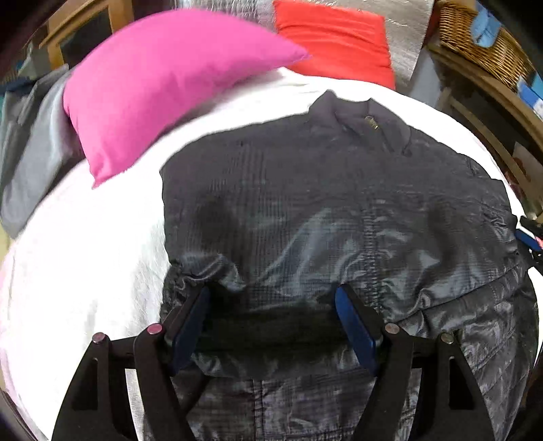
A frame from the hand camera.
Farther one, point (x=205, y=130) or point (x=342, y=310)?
point (x=205, y=130)

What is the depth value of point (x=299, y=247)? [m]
approximately 0.125 meters

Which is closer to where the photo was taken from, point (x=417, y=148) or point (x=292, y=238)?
point (x=292, y=238)

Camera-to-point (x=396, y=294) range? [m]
approximately 0.110 meters

